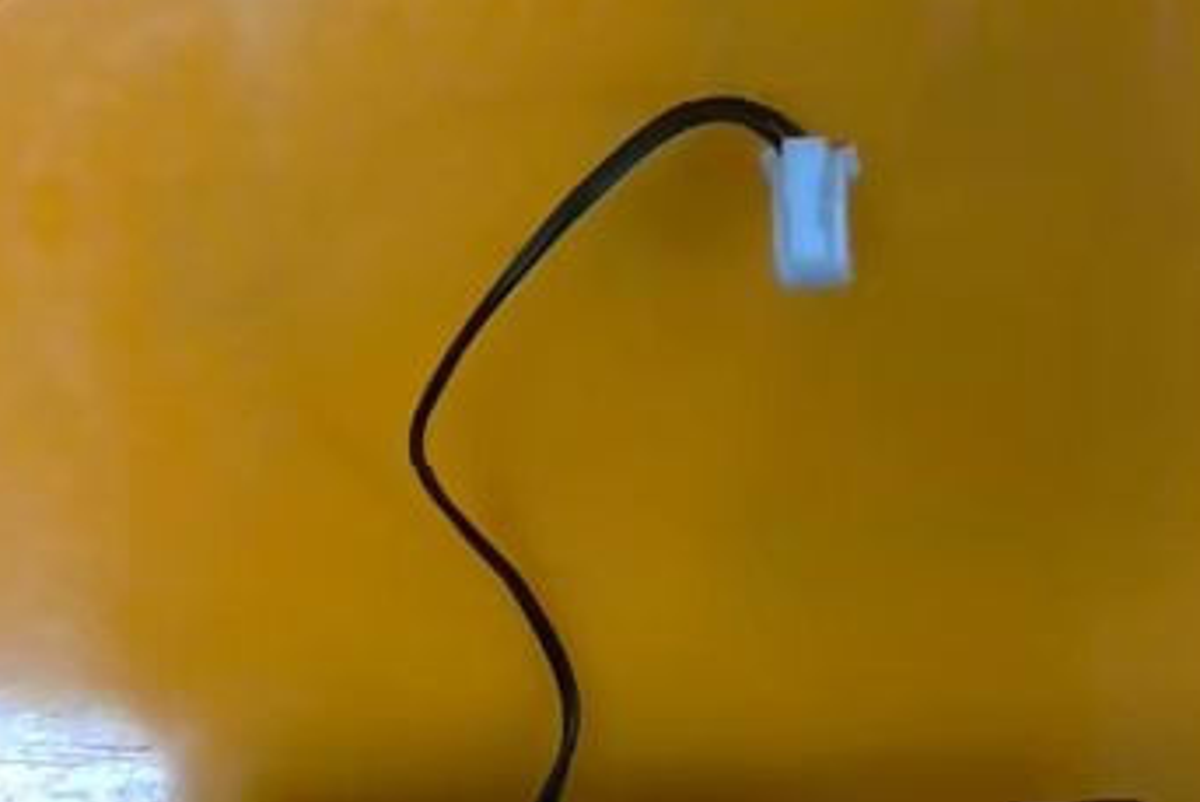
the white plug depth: 89 millimetres
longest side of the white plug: 10 millimetres
